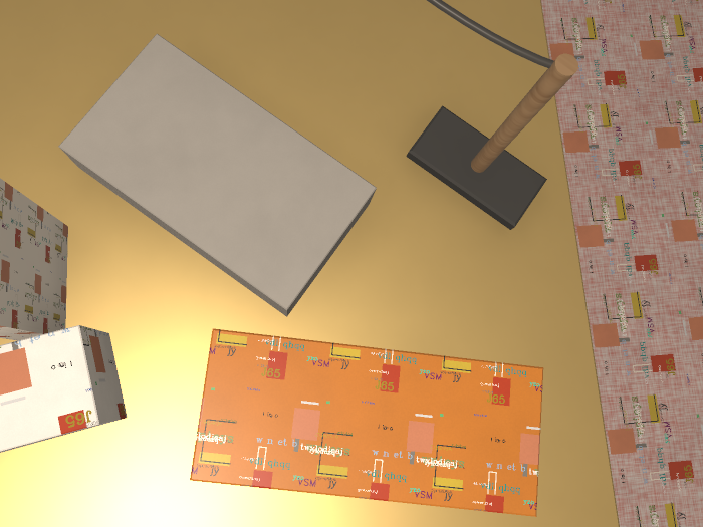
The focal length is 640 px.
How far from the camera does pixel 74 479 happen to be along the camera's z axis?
0.474 meters

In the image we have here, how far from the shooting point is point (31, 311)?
426 millimetres

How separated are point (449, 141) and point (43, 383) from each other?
356 millimetres

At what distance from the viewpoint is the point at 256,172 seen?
1.570ft

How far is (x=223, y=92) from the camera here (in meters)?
0.487

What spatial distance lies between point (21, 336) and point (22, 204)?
10.1 centimetres

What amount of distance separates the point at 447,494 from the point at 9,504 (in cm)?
35.0

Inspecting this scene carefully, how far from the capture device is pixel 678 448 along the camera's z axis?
1.144 metres

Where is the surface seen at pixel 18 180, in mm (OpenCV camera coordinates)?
(-267, -67, 509)

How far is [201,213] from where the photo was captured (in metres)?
0.469

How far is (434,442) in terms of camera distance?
0.965 feet

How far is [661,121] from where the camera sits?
1.258 meters

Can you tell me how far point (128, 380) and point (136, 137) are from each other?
18.6 cm

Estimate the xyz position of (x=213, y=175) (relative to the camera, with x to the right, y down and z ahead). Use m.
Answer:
(-0.103, -0.066, 0.475)

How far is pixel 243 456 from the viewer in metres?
0.285

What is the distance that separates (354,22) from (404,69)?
2.42 inches

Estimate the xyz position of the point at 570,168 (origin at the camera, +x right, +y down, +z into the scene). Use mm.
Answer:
(415, -180, 1222)

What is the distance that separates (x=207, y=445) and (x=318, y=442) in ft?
0.162
